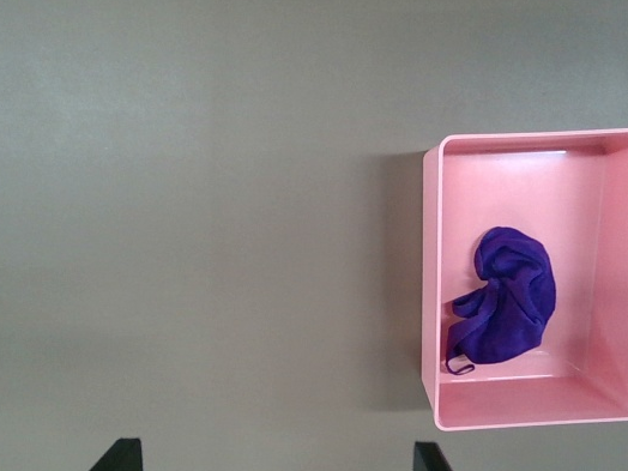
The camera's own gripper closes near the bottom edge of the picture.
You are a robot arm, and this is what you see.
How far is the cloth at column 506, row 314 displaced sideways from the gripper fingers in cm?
right: 24.0
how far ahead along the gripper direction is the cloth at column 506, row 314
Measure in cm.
37.6
